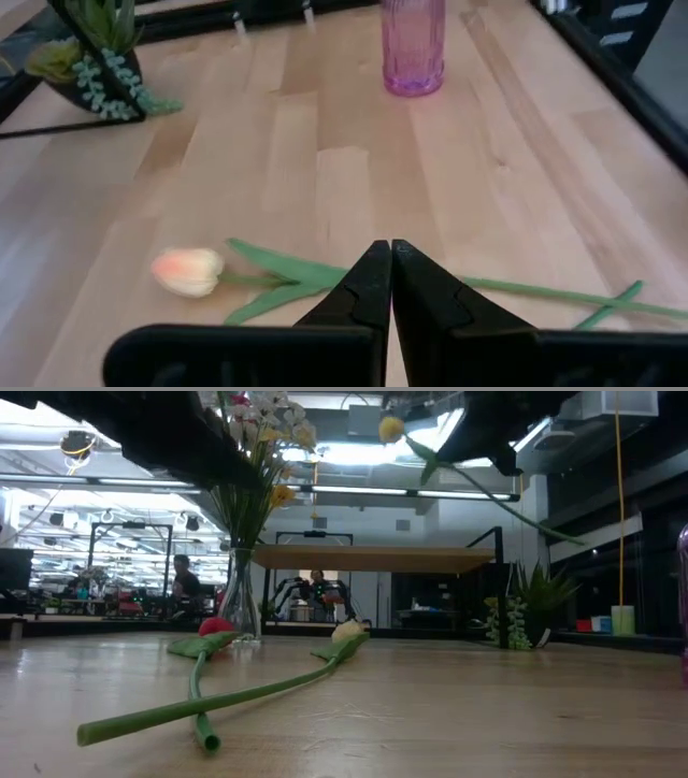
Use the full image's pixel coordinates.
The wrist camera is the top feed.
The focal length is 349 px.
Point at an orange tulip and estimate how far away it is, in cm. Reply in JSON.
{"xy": [189, 272], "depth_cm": 23.8}
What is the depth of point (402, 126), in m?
0.342
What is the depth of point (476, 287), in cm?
22.9
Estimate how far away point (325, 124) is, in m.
0.360
